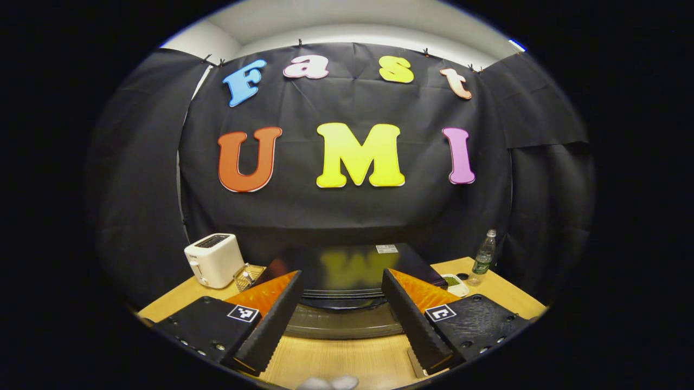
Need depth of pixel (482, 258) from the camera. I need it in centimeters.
33.9 centimeters
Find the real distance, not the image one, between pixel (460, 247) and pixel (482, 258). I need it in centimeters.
34.5 centimeters
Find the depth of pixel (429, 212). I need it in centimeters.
61.7 centimeters
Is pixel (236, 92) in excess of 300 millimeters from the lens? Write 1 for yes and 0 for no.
1
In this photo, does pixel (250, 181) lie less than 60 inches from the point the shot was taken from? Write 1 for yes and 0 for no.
1
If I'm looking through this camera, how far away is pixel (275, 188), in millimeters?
591 millimeters
